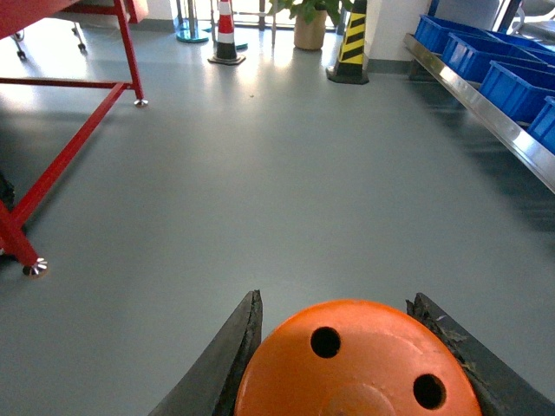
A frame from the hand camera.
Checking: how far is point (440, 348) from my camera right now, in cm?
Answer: Approximately 6.9cm.
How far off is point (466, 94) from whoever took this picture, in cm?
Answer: Looks like 197.1cm.
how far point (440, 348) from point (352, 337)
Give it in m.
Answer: Straight line: 0.018m.
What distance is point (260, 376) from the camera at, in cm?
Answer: About 6.7cm.
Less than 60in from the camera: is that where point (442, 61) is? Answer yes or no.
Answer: no
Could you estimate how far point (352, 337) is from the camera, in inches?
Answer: 2.7in or so.
